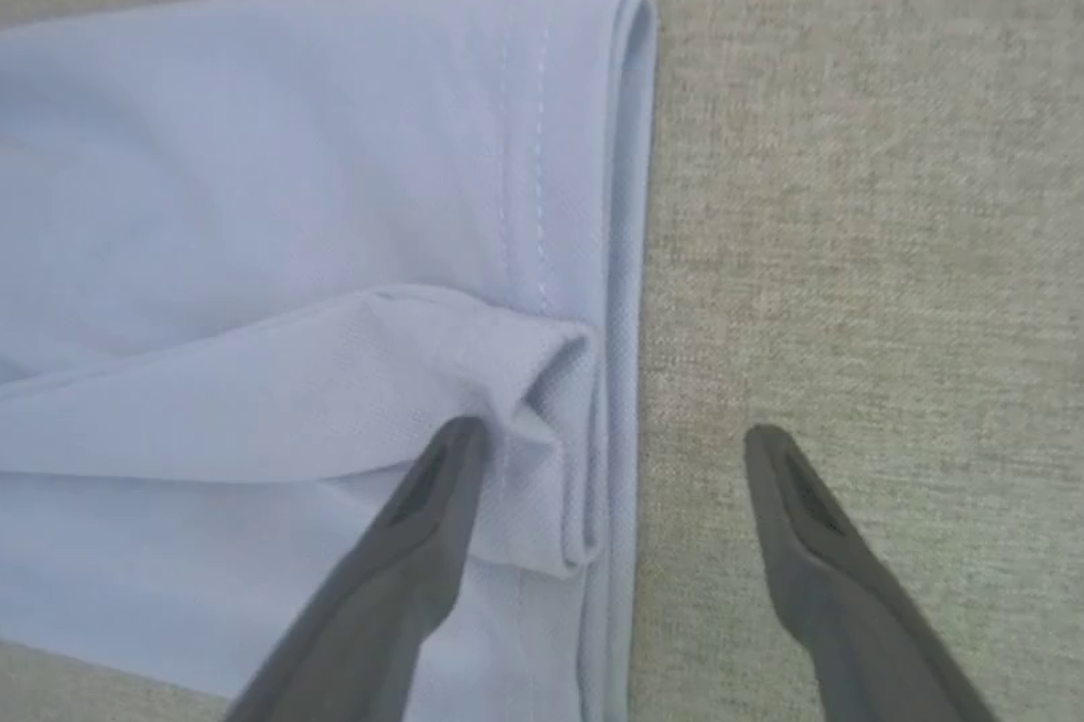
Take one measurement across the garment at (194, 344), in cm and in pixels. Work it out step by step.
True size ≈ 14.9 cm
Edges: (194, 3), (194, 687)
Apparent size = 687 - 3 = 684 px
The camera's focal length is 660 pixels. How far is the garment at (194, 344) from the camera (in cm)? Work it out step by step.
Depth = focal length · true size / apparent size = 660 · 14.9 / 684 = 14.4 cm
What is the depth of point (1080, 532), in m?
0.10
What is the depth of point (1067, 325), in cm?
9.9
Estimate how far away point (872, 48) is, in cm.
10.3
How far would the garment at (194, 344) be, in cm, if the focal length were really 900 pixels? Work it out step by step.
Depth = focal length · true size / apparent size = 900 · 14.9 / 684 = 19.6 cm
